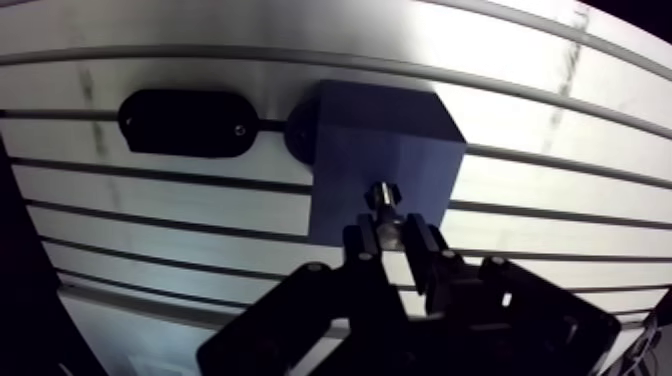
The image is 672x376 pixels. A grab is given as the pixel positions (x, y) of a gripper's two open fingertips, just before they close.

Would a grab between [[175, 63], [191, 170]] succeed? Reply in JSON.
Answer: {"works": true}

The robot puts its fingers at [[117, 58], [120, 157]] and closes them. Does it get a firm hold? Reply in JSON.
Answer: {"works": false, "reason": "slips"}

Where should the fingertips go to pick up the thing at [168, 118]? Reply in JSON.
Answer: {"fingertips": [[184, 168], [186, 64]]}

